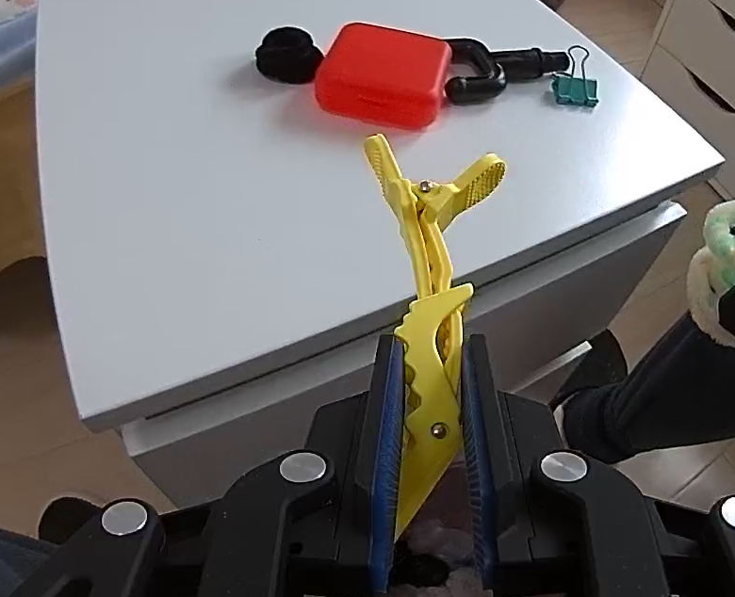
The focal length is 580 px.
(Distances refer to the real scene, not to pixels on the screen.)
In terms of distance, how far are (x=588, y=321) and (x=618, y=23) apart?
4.269 feet

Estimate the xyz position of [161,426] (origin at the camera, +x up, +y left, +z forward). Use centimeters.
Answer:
(-5.5, 8.6, 22.8)

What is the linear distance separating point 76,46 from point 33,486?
54.2 centimetres

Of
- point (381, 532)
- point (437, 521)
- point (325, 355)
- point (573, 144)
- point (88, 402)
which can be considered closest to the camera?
point (381, 532)

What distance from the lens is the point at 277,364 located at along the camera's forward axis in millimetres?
213

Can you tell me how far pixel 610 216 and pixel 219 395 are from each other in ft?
0.642

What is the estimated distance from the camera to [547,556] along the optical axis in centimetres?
6.9

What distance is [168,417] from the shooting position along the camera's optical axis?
0.230m

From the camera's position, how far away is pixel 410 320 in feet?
0.399

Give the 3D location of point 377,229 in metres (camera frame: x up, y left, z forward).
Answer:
(0.028, -0.004, 0.237)

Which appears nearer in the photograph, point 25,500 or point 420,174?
point 420,174

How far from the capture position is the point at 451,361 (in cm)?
12.1

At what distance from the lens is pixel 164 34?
30.6 centimetres

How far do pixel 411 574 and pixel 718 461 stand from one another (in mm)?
455

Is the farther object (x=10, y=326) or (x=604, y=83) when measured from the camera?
(x=10, y=326)

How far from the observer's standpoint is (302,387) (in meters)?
0.244

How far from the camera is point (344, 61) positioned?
0.873 ft

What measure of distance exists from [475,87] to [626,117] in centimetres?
9.5

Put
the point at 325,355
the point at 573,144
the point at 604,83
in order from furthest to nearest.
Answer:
the point at 604,83 > the point at 573,144 > the point at 325,355

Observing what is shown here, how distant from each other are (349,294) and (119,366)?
0.090m

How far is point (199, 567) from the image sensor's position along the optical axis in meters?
0.073

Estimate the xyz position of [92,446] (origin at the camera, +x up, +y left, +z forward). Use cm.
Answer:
(-19.0, 33.8, 64.3)

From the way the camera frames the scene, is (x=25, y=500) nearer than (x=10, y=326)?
Yes
